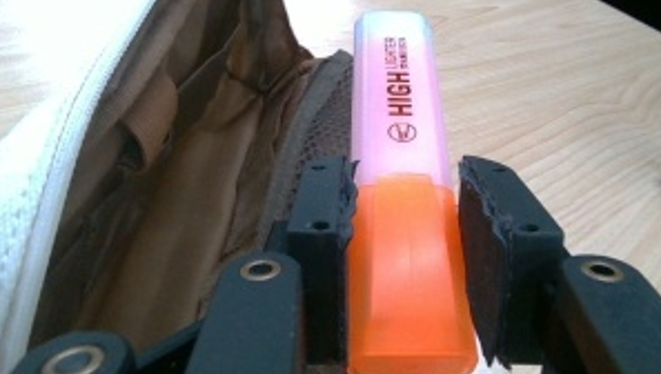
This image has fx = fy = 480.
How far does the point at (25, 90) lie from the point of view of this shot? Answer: Approximately 28.5cm
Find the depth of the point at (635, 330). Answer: Approximately 5.8cm
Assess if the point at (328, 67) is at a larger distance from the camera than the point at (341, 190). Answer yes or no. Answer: Yes
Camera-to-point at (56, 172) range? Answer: Approximately 8.7cm
